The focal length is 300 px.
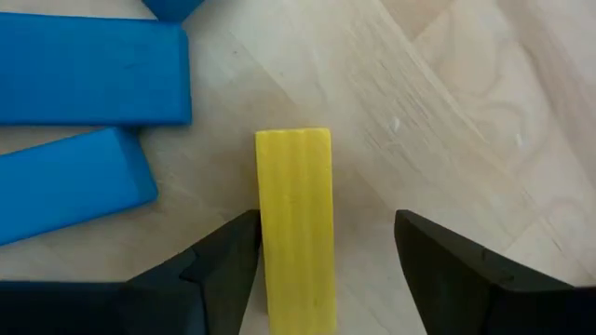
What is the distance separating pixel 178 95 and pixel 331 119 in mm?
52

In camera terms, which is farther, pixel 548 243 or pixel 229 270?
pixel 548 243

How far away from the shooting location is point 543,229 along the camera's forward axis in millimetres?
130

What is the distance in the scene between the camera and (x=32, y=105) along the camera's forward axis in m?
0.082

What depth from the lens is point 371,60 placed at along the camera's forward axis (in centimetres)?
10.9

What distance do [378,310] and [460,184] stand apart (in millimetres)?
61

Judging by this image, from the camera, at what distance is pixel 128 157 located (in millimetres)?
90

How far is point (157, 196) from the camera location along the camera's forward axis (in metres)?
0.105

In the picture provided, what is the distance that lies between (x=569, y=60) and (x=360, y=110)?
3.52 inches

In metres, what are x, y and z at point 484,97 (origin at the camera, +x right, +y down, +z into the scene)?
(0.073, -0.028, 0.118)

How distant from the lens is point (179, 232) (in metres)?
0.108

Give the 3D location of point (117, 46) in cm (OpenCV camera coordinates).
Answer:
(-5.0, -3.4, 8.3)

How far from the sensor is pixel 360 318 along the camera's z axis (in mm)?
124

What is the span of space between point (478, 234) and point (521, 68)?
0.069 meters

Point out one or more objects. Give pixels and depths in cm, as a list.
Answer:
- yellow bar (295,215): 9.7 cm

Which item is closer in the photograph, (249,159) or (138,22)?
(138,22)

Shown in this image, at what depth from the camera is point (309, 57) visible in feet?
0.348
